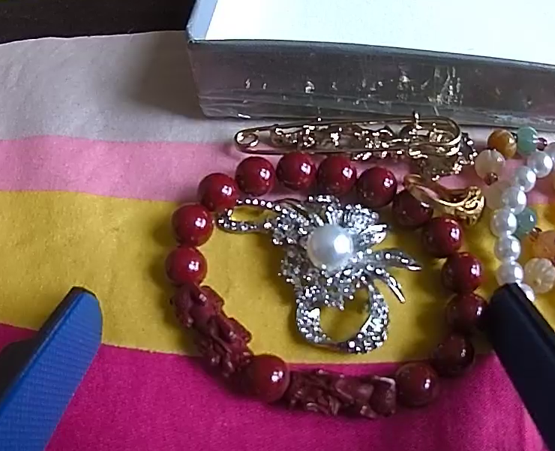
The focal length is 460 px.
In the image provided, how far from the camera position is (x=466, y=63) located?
12.1cm

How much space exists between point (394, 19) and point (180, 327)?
148 mm

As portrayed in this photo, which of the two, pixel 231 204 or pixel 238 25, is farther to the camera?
pixel 238 25

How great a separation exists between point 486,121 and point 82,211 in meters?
0.135

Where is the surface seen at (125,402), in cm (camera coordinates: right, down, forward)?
(-3.8, 4.6, 10.8)

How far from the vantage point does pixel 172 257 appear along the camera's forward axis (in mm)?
120

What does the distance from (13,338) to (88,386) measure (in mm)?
29

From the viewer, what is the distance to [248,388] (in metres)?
0.106

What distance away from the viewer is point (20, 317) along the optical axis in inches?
4.69

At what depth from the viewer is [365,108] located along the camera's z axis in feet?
0.461

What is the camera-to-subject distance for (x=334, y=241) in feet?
0.371

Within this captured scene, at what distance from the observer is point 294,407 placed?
10.6 centimetres

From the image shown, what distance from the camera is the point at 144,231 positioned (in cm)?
13.2

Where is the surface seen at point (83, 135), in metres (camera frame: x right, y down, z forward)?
(-0.069, -0.030, 0.152)

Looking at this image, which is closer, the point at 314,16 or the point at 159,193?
the point at 159,193

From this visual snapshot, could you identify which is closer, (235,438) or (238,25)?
(235,438)

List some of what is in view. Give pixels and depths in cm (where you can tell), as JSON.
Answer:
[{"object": "rhinestone brooch", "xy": [334, 263], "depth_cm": 11.3}, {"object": "white pearl strand", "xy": [511, 225]}, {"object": "red bead bracelet", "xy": [190, 225]}, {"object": "gold pin", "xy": [357, 138], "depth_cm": 14.0}, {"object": "silver box", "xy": [447, 89], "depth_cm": 13.1}]

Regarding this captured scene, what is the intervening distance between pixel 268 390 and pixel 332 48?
3.63 inches
